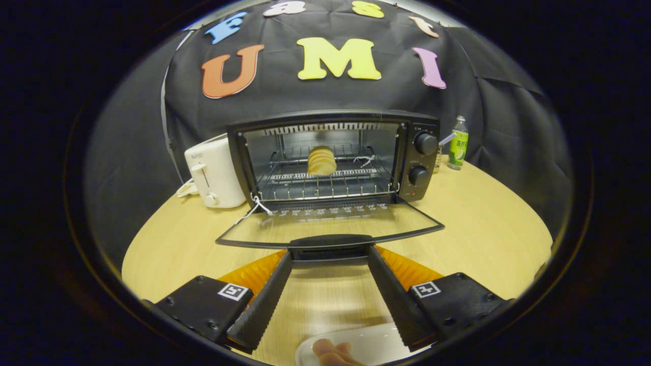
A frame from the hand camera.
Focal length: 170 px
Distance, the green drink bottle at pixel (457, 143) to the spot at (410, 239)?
Straight line: 0.422 m.

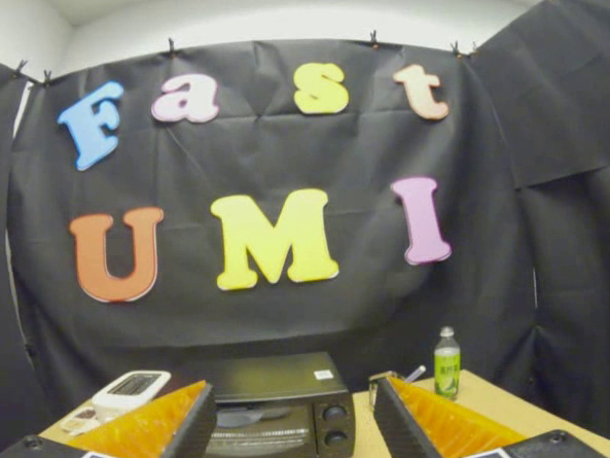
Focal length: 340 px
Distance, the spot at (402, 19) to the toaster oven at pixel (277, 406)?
Straight line: 1.903 m.

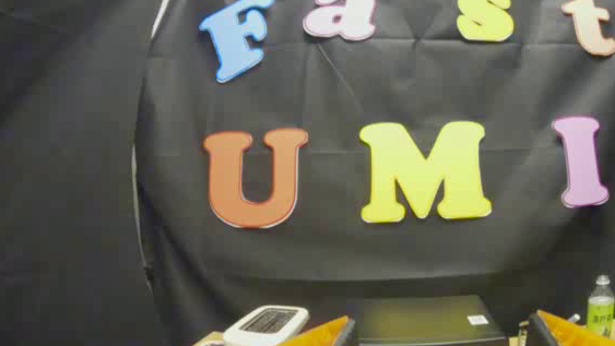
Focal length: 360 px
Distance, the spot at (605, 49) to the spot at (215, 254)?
Straight line: 1.490 m.

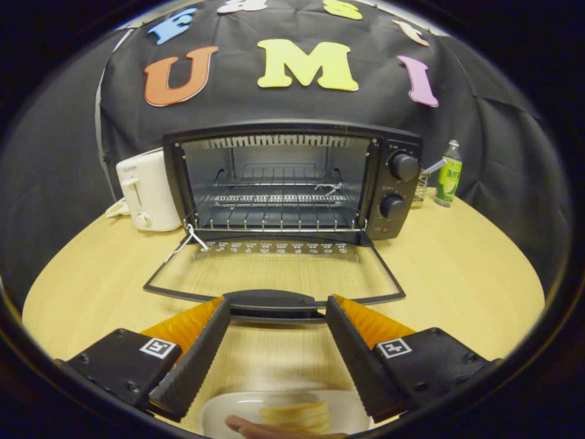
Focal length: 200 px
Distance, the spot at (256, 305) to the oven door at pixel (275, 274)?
Straight line: 0.088 m.

